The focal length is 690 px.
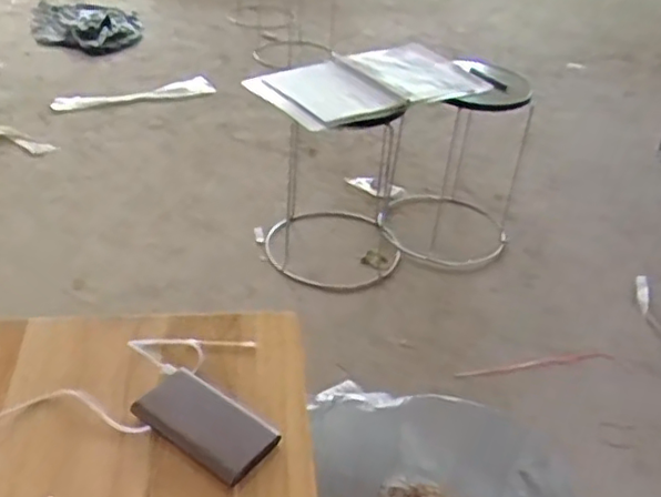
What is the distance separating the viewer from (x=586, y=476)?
1241mm

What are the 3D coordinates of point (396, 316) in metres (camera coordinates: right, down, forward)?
(0.159, 0.164, 1.659)

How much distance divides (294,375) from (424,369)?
87.0 cm

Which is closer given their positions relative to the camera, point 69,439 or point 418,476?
point 69,439

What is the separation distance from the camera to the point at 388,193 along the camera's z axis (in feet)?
7.333

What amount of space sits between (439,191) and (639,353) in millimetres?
825

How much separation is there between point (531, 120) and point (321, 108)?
3.951ft

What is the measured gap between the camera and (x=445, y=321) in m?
1.658

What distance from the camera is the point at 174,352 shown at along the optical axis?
730mm

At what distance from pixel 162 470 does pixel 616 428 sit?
3.645 ft

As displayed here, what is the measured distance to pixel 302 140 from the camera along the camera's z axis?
230.0 cm

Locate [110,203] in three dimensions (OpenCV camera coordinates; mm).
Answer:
(-659, -134, 2066)

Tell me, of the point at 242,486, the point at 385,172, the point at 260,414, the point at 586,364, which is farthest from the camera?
the point at 385,172

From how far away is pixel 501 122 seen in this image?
2.493 metres

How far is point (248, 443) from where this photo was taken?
0.632 m

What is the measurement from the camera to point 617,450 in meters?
1.382

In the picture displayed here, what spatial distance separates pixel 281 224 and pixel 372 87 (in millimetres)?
471

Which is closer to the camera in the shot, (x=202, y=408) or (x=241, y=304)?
(x=202, y=408)

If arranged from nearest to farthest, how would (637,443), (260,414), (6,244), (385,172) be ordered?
(260,414)
(637,443)
(6,244)
(385,172)

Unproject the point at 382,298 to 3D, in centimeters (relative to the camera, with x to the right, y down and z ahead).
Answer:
(12.8, 12.5, 171.6)

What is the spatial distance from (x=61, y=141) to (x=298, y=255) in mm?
1063

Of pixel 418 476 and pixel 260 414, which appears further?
pixel 418 476

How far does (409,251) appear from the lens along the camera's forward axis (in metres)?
1.901
